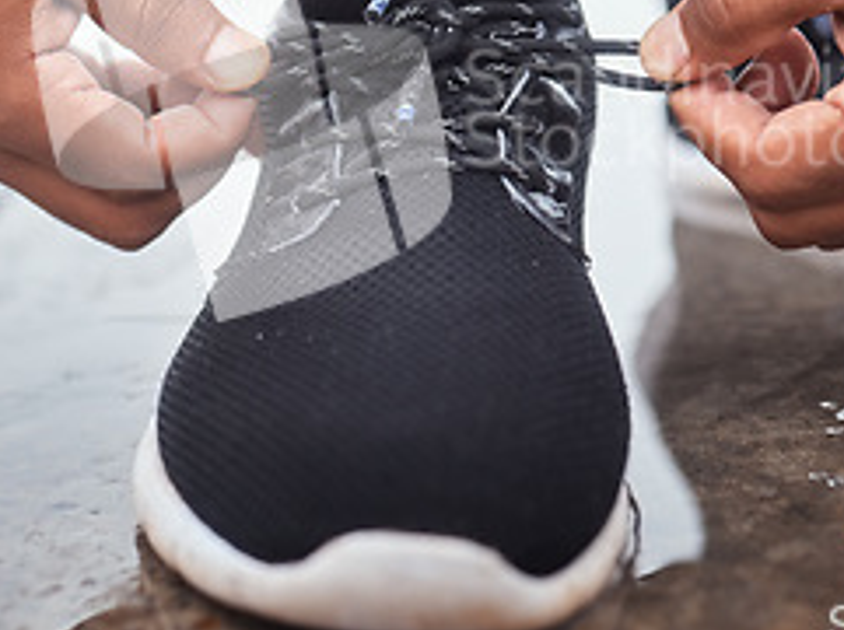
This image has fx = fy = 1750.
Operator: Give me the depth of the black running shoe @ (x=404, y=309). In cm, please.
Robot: Approx. 42.5 centimetres
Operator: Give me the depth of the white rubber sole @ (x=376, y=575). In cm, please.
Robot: Approx. 38.0 centimetres
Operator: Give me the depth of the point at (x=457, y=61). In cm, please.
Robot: Approx. 47.1 centimetres
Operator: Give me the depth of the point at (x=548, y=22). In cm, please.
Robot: Approx. 48.9 centimetres
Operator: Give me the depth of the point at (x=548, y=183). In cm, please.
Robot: Approx. 47.7 centimetres
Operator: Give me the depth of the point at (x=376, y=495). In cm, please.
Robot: Approx. 38.8 centimetres
